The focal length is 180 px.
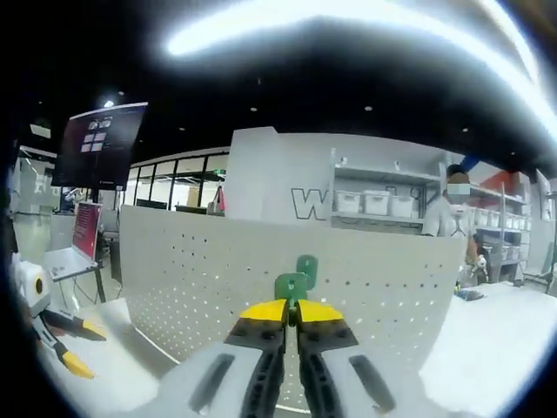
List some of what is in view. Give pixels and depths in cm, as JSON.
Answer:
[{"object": "white perforated board", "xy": [217, 270], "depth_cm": 24.7}, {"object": "green hook", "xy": [293, 283], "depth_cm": 13.2}]

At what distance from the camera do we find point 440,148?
221.0 centimetres

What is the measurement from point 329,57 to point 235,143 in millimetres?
2062

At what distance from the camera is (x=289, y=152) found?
2.78 meters

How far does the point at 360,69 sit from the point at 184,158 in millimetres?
4262

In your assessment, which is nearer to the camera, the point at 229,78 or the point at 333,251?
the point at 333,251

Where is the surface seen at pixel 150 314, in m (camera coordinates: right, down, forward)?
(-0.326, 0.239, 0.295)

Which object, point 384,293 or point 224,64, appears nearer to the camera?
point 384,293

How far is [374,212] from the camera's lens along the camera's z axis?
1.92 m

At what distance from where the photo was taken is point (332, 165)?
6.734 feet

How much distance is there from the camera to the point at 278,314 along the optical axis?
82mm

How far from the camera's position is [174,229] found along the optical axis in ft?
0.90

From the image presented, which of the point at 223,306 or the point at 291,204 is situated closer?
the point at 223,306

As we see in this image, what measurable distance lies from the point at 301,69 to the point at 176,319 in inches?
90.14

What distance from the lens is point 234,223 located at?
0.24m

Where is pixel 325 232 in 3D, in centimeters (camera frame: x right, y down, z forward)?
(4.3, 2.2, 21.3)

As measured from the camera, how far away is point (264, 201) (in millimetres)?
2773

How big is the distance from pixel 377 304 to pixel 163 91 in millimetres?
3217
